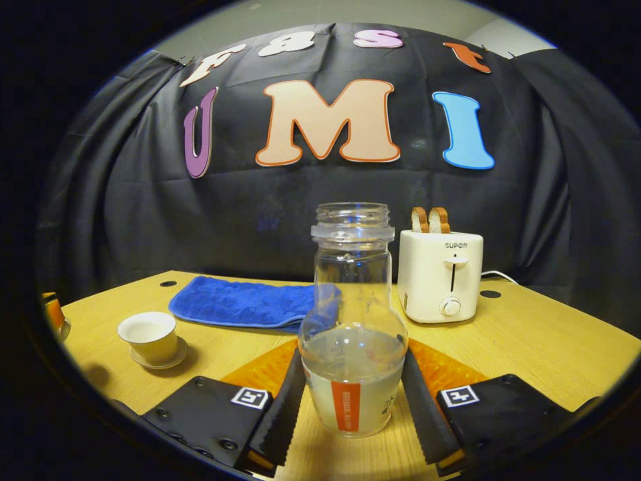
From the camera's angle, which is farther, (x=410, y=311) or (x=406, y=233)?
(x=406, y=233)

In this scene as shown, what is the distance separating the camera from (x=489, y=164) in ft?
1.384

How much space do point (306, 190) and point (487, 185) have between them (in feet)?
1.641

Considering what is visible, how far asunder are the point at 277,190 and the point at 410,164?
0.358m

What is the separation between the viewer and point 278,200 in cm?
55.7

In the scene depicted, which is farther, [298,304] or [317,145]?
[317,145]

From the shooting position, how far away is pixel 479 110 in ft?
1.314

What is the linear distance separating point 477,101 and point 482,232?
1.640 feet

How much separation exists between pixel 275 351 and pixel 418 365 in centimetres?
8.7

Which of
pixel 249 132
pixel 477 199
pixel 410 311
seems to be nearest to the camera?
pixel 410 311

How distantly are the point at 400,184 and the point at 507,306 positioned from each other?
0.425 m

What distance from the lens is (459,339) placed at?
0.238 m

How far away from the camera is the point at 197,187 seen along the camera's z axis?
0.598 meters

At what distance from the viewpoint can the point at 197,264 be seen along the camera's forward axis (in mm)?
666

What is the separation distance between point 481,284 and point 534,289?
25.1cm

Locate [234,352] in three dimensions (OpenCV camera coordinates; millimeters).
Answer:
(-130, 174, 244)

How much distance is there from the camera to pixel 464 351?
20.5cm

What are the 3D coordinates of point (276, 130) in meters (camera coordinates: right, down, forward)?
(-0.135, -0.345, 0.516)

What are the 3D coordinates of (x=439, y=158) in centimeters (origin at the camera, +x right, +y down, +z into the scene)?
(30.1, -25.1, 45.7)

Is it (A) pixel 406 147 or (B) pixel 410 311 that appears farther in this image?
(A) pixel 406 147

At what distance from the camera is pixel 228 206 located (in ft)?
1.930

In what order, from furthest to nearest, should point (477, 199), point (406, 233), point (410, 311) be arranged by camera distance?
point (477, 199) → point (406, 233) → point (410, 311)

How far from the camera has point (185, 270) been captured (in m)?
0.682
